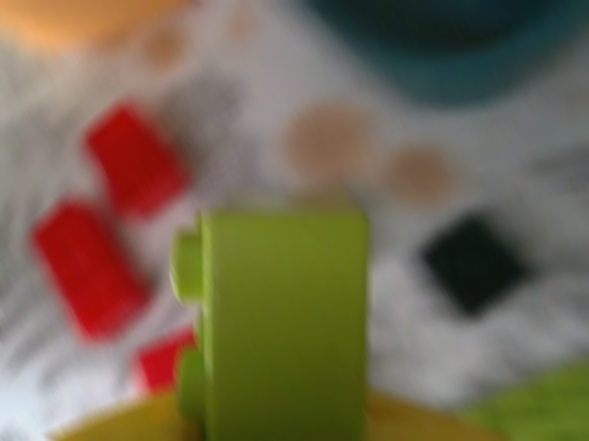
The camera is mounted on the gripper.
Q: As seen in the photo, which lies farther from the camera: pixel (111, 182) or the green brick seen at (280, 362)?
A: pixel (111, 182)
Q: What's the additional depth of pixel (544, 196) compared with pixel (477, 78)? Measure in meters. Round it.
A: approximately 0.04 metres
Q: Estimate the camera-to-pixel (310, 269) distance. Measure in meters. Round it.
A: approximately 0.06 metres
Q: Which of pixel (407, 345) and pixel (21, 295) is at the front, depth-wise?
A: pixel (407, 345)
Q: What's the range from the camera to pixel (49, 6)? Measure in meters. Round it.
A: approximately 0.23 metres
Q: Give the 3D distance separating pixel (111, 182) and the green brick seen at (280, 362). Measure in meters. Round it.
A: approximately 0.19 metres
